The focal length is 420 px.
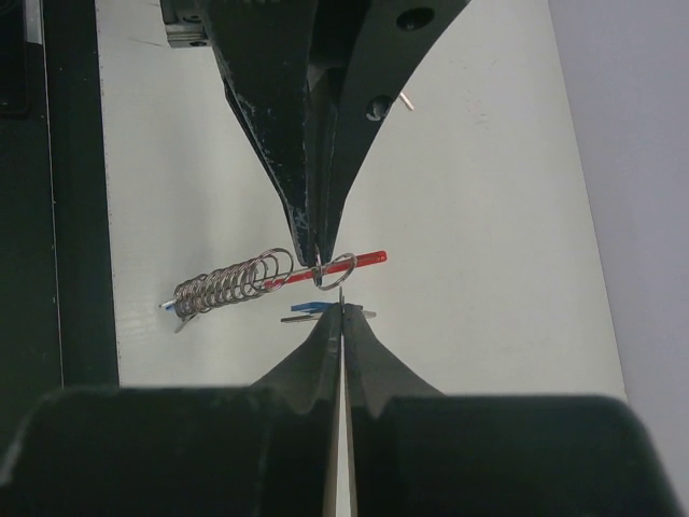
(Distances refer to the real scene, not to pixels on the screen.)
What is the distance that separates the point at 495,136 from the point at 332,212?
1.746ft

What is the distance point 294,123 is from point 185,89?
0.33 meters

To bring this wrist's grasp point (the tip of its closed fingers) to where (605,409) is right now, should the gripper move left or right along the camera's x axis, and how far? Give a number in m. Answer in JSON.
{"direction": "right", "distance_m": 0.022}

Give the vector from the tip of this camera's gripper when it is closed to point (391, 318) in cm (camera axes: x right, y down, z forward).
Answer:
(5.2, 4.2, 31.5)

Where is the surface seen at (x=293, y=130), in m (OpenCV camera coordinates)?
(-0.015, -0.037, 0.116)

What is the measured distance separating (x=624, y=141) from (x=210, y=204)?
623mm

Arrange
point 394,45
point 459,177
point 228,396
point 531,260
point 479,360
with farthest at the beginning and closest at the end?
point 531,260 → point 459,177 → point 479,360 → point 394,45 → point 228,396

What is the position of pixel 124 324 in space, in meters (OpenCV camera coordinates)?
(-0.178, 0.049, 0.335)

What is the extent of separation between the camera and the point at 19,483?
0.097 feet

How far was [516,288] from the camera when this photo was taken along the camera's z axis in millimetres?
575

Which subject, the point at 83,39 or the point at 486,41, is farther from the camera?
the point at 486,41

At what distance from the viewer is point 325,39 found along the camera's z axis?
0.10 meters

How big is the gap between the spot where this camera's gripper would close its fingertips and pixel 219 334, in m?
0.25

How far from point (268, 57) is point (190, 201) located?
30.8 centimetres

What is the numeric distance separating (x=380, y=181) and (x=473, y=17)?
34.2 cm

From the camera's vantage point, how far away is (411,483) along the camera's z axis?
2.9 centimetres

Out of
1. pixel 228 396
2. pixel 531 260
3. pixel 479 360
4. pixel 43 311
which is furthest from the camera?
pixel 531 260

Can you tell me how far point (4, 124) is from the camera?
0.31 meters

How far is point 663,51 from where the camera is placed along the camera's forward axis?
589mm

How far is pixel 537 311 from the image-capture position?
589mm

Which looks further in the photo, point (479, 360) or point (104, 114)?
point (479, 360)

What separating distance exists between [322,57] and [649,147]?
27.20 inches

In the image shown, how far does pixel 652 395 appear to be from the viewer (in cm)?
62.7

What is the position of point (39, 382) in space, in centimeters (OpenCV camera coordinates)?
(-22.1, 8.6, 30.0)

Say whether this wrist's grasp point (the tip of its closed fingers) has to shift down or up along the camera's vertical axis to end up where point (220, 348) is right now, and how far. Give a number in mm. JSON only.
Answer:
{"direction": "down", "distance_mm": 56}

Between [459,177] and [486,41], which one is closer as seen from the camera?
[459,177]

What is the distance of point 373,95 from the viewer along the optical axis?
0.11m
